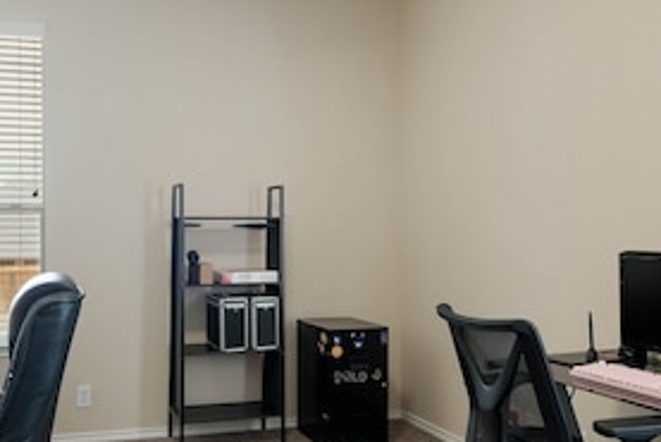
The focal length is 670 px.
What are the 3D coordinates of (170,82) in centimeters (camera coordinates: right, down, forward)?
(-100, -84, 399)

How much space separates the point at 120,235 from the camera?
384cm

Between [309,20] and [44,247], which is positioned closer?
[44,247]

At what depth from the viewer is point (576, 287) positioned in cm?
334

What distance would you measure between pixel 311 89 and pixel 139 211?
1368 mm

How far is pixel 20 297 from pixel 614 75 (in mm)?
2622

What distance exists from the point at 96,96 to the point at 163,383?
1.77 m

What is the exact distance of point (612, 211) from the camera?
3.17 m

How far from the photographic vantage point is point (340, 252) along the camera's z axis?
14.6ft

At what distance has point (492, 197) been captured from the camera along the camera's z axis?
152 inches

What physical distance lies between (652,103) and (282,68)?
211 cm

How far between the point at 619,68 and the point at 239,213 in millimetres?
2125

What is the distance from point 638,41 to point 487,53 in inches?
37.2

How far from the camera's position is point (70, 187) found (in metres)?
3.72

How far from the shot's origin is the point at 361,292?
4.52m

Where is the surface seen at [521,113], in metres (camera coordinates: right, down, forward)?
(0.91, -0.54, 3.66)

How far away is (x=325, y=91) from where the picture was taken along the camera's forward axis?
4.43 m

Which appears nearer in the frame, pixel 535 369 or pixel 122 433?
pixel 535 369

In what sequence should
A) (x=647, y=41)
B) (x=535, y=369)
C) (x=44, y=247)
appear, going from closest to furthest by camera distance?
(x=535, y=369) → (x=647, y=41) → (x=44, y=247)

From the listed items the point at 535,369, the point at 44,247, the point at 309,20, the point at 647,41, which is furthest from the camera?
the point at 309,20

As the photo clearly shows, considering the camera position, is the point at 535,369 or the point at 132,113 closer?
the point at 535,369

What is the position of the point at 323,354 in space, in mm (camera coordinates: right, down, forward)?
(-75, 789, 3982)

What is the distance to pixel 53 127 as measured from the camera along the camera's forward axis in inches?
145
